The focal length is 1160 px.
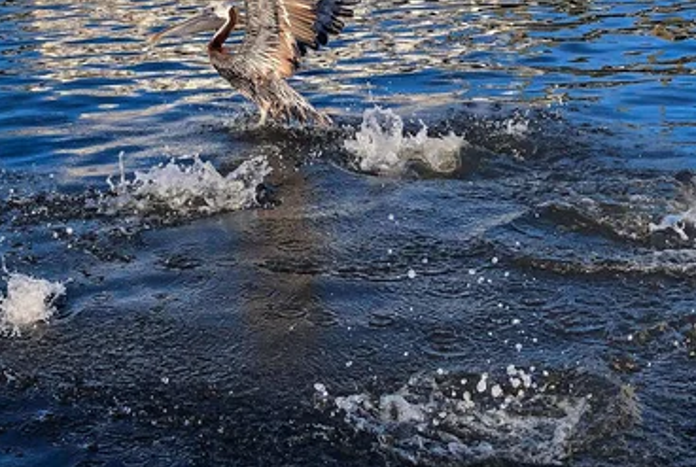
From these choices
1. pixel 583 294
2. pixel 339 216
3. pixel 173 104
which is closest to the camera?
pixel 583 294

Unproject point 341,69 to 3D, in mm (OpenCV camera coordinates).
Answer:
(-73, -1795, 12644)

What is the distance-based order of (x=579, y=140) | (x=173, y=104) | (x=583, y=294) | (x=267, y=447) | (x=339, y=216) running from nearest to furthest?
1. (x=267, y=447)
2. (x=583, y=294)
3. (x=339, y=216)
4. (x=579, y=140)
5. (x=173, y=104)

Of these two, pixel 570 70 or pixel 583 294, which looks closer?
pixel 583 294

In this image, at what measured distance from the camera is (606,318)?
581 cm

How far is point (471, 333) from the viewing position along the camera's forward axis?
18.7 feet

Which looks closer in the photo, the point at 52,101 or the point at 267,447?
the point at 267,447

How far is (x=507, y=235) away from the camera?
7080 mm

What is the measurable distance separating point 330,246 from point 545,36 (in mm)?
7776

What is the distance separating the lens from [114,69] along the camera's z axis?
12781 mm

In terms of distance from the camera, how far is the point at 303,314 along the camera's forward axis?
6.11 m

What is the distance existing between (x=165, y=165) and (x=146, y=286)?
2537 millimetres

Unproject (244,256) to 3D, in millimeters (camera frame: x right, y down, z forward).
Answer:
(-626, 138, 7037)

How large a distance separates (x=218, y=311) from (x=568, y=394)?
2016mm

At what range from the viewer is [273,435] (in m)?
4.72

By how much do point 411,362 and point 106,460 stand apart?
154 centimetres

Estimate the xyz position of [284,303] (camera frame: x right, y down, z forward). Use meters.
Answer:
(-0.34, 0.38, 6.28)

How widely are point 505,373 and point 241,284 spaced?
6.25ft

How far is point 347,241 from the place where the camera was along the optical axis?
7.20 metres

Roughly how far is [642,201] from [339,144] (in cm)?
277

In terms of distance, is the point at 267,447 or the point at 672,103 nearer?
the point at 267,447

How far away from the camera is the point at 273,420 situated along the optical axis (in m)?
4.86

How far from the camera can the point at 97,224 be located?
7.52 metres
